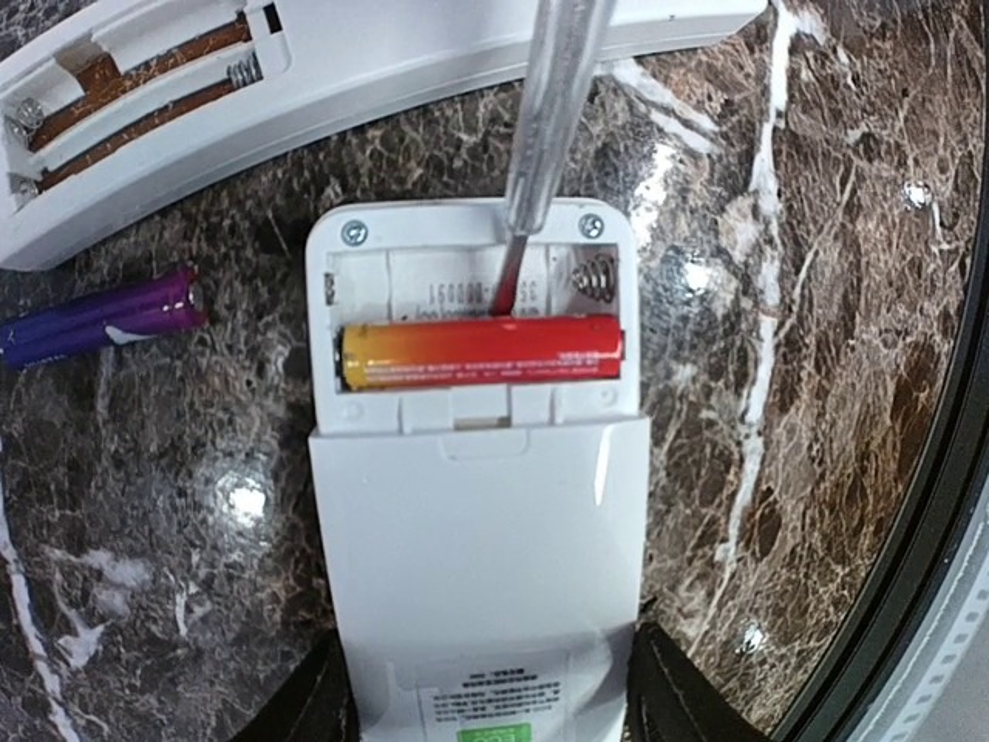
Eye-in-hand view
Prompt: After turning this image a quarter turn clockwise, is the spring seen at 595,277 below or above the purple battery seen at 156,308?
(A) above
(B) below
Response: B

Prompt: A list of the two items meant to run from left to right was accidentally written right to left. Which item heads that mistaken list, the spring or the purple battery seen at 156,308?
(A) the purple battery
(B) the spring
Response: B

